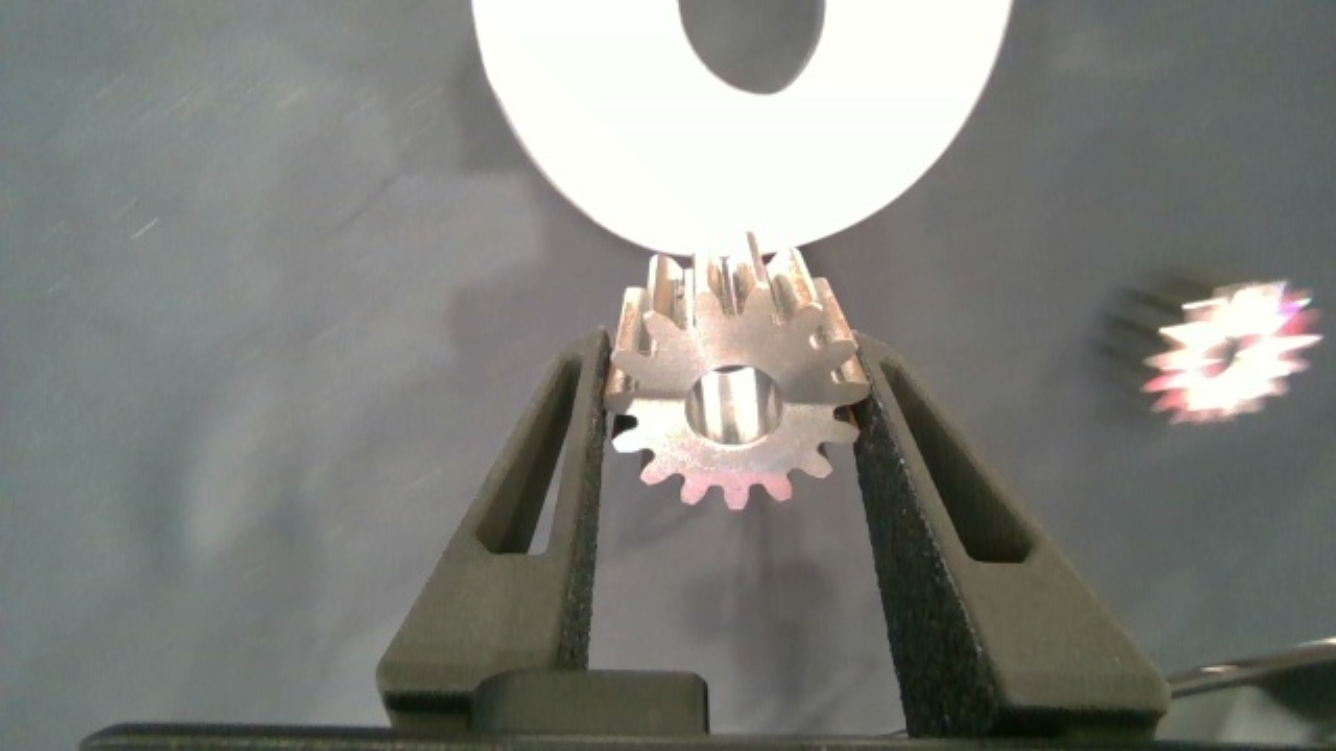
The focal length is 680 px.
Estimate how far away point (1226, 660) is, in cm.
33.2
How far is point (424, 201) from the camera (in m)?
0.196
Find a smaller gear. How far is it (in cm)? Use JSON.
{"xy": [735, 397], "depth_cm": 11.7}
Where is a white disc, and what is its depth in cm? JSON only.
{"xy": [625, 126], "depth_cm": 18.9}
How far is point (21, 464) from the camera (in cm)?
20.9
